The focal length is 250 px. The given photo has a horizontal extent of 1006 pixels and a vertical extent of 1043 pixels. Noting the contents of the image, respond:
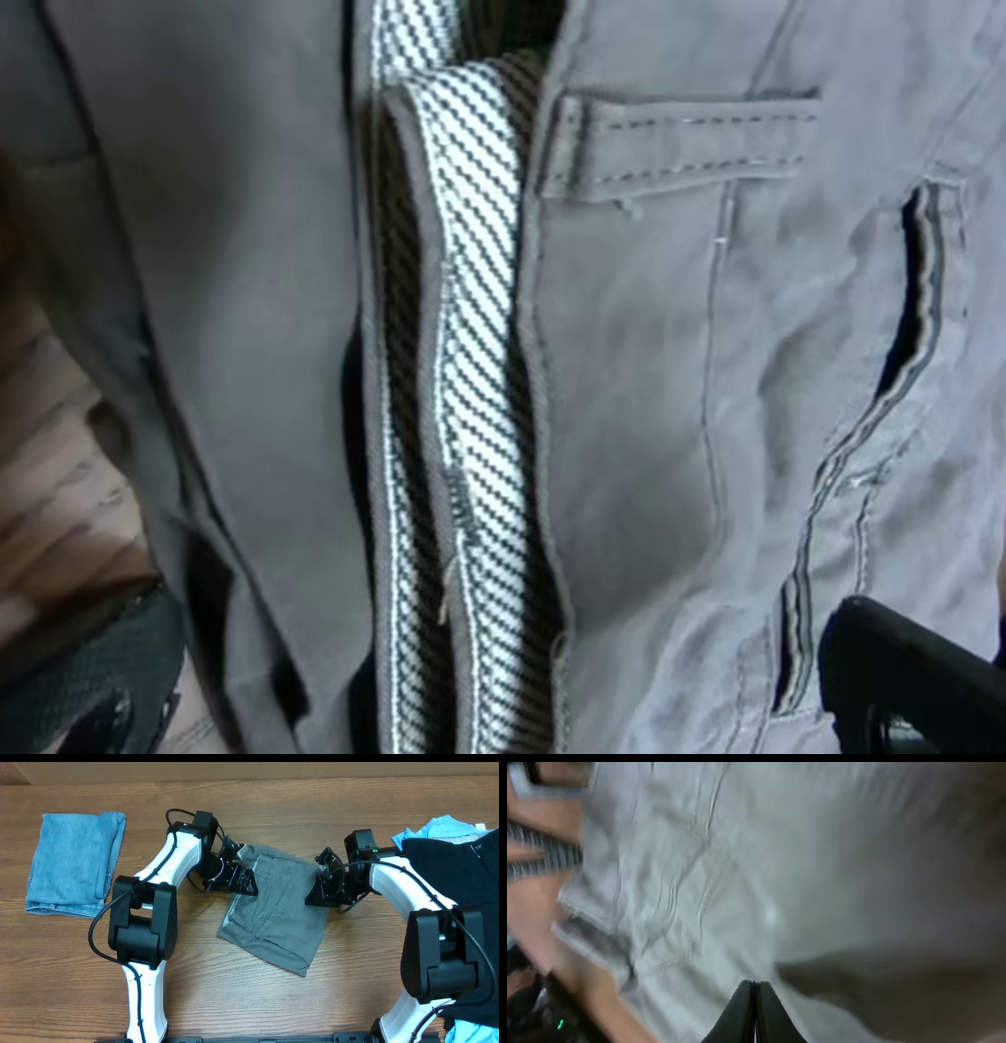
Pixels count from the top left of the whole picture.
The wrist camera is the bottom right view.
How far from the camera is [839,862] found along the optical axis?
0.098 m

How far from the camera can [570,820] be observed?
0.282 meters

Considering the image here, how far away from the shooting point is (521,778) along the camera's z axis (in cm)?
18.9

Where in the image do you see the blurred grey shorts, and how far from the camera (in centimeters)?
(740, 879), 13.0 centimeters

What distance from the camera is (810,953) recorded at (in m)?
0.115

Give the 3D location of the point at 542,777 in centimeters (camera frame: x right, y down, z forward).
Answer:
(-16.7, -9.8, 19.8)

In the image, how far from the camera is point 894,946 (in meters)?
0.096

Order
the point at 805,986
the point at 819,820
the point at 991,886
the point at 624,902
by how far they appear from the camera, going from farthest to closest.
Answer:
1. the point at 624,902
2. the point at 805,986
3. the point at 819,820
4. the point at 991,886

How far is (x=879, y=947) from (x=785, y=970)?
0.149 ft

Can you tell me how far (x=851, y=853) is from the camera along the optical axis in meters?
0.095

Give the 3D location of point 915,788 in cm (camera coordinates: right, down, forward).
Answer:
(5.2, -3.6, 8.1)

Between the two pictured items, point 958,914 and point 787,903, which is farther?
point 787,903

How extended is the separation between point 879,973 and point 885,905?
3.0cm

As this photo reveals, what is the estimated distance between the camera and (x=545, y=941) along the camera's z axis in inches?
19.17

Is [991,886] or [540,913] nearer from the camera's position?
[991,886]

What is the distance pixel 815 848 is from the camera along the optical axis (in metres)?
0.103

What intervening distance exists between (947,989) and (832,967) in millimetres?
41
